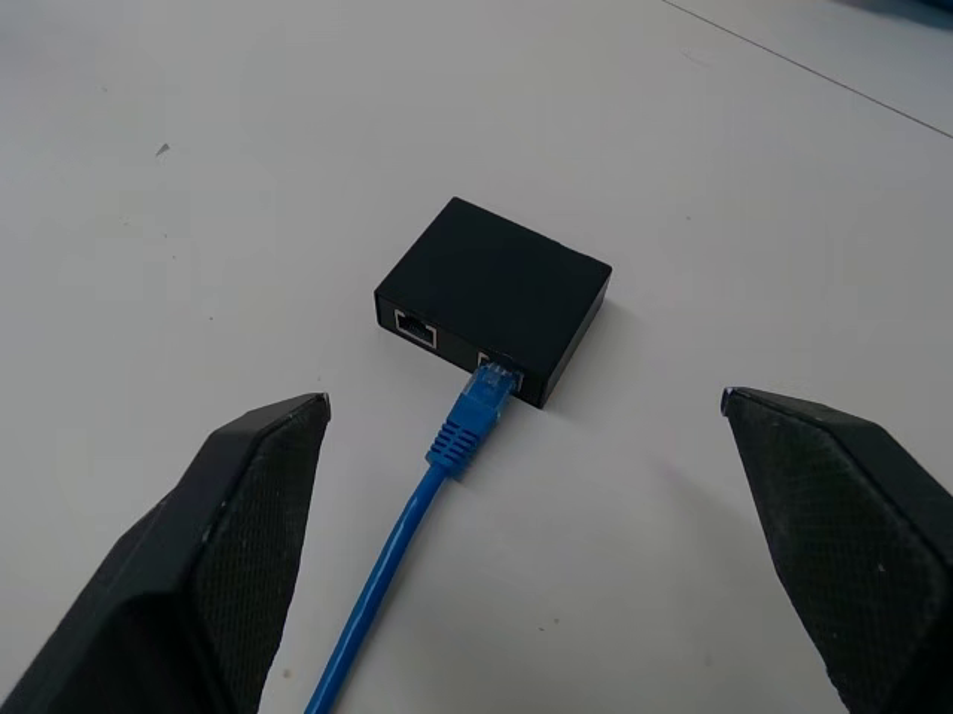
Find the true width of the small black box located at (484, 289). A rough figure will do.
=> 2 in
